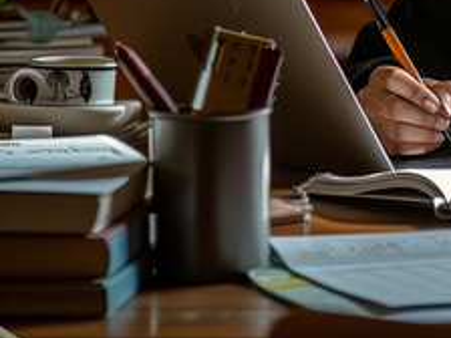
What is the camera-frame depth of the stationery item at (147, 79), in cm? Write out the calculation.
Opposite edges: (117, 42), (172, 113)
Actual size across the view: about 6.5 cm
Size in pixels = sqrt((172 - 117)^2 + (113 - 42)^2) = 90 px
Focal length: about 2590 px
Depth = focal length * actual size / size in pixels = 2590 * 6.5 / 90 = 187.1 cm
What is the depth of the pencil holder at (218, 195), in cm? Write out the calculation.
Opposite edges: (210, 116), (210, 281)
Actual size across the view: about 11.7 cm
Size in pixels = 281 - 116 = 165 px
Depth = focal length * actual size / size in pixels = 2590 * 11.7 / 165 = 183.7 cm
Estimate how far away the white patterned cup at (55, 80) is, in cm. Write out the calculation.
Opposite edges: (8, 80), (115, 80)
Actual size across the view: about 9.0 cm
Size in pixels = 115 - 8 = 107 px
Depth = focal length * actual size / size in pixels = 2590 * 9.0 / 107 = 217.9 cm
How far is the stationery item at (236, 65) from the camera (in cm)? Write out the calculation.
Opposite edges: (245, 33), (224, 115)
Actual size across the view: about 6.1 cm
Size in pixels = sqrt((245 - 224)^2 + (115 - 33)^2) = 85 px
Depth = focal length * actual size / size in pixels = 2590 * 6.1 / 85 = 185.9 cm
